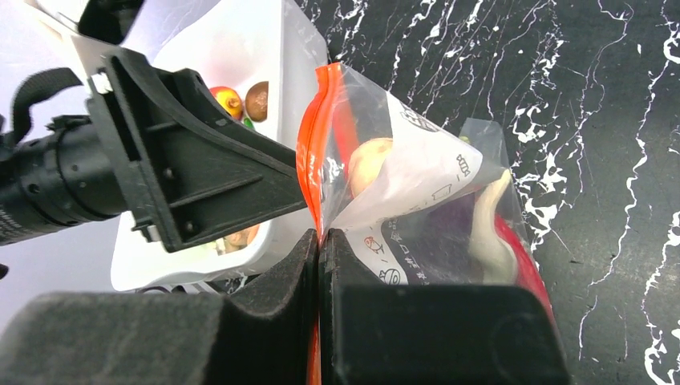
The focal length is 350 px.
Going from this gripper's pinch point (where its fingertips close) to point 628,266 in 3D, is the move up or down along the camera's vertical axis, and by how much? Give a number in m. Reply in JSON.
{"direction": "down", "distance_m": 0.039}

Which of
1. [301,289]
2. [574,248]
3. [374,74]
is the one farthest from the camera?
[374,74]

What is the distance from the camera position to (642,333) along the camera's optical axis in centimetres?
25.9

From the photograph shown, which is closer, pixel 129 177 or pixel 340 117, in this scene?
pixel 340 117

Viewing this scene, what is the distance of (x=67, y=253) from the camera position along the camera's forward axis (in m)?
0.604

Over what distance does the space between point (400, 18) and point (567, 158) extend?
1.012ft

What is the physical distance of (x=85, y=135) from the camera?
0.605 ft

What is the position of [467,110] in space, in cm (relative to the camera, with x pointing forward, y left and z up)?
(39.5, -14.5, 9.8)

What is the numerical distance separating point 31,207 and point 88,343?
217 mm

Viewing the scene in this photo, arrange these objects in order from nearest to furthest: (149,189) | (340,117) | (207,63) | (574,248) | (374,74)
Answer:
(340,117) < (149,189) < (574,248) < (374,74) < (207,63)

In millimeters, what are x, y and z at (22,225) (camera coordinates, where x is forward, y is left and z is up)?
(196, 181, -17)

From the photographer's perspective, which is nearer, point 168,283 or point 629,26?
point 629,26

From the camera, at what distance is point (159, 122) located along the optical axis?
17.2 cm

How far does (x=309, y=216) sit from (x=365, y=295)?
1.196 ft

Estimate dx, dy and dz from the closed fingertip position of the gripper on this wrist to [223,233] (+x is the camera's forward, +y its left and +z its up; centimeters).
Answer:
(3.4, 5.4, -0.2)

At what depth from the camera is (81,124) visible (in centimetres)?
19.1

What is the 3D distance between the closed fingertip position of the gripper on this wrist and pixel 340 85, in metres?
0.066

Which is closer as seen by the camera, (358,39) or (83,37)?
(83,37)

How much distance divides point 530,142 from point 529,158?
0.018 meters

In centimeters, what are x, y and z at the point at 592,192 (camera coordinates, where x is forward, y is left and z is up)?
(30.3, -22.2, 0.4)

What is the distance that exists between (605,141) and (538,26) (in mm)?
152

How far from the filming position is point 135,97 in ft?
0.542

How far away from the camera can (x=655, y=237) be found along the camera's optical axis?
27.1 centimetres

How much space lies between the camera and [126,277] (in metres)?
0.458

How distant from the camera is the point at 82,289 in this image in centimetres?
63.5

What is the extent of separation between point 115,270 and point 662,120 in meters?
0.624

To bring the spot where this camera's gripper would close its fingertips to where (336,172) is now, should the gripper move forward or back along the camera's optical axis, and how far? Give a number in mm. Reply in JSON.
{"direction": "back", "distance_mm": 20}
